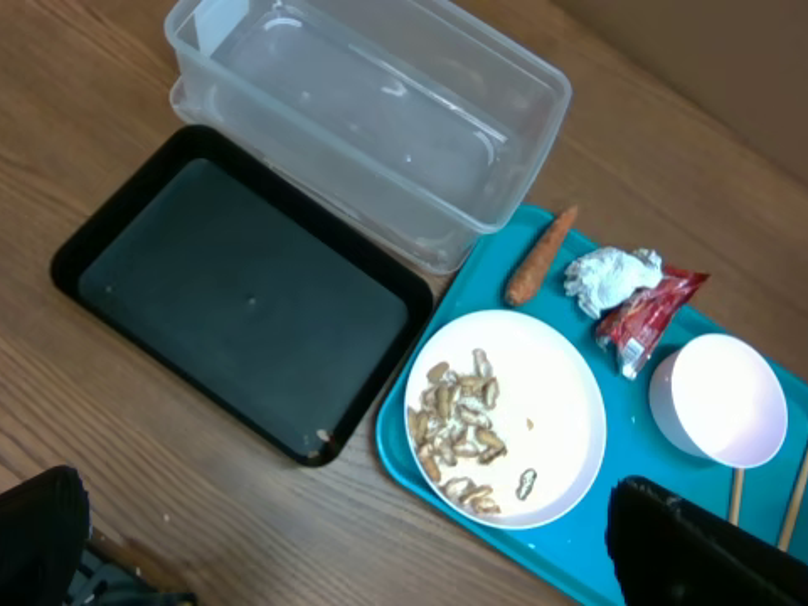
lens-to-orange carrot stick at 529,275 distance (cm) ... 50.7
the orange carrot stick at 529,275 side relative to gripper (left/right) ... right
